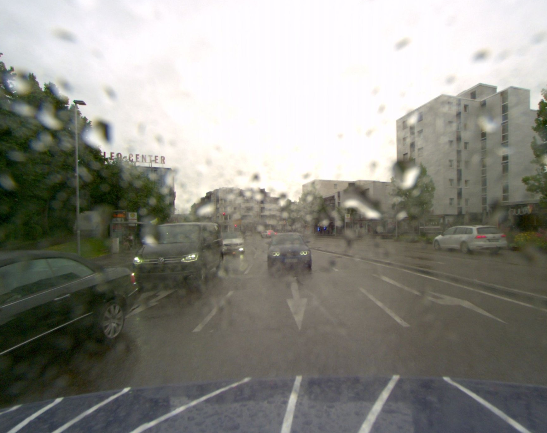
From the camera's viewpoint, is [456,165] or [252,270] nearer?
[252,270]

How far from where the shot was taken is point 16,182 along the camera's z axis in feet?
69.1

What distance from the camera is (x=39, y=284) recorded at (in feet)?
11.7

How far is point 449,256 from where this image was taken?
1335cm

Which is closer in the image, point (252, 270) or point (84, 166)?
point (252, 270)

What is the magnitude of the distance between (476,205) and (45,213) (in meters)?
52.8

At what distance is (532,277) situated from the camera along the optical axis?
7.73m

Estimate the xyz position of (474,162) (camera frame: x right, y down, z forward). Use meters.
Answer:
(29.74, -7.91, 40.00)

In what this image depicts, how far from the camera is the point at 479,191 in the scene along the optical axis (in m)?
40.0

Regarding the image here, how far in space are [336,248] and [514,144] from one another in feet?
110

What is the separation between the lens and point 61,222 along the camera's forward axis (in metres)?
32.5

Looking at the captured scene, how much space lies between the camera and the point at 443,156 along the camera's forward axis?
3904 centimetres

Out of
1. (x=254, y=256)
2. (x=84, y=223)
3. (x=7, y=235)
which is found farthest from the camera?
(x=84, y=223)

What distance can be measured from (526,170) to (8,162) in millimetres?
54826

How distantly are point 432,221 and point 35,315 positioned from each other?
4981 cm

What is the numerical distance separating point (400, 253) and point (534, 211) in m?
25.8

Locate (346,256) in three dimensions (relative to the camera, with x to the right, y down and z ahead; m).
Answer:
(4.17, 2.26, 15.57)

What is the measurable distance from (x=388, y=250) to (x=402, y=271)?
8662mm

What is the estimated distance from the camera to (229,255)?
20.2 metres

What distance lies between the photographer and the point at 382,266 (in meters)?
11.3

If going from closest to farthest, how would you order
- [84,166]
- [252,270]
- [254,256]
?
[252,270], [254,256], [84,166]

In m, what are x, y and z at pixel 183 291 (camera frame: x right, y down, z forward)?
(-2.51, 2.17, 8.39)
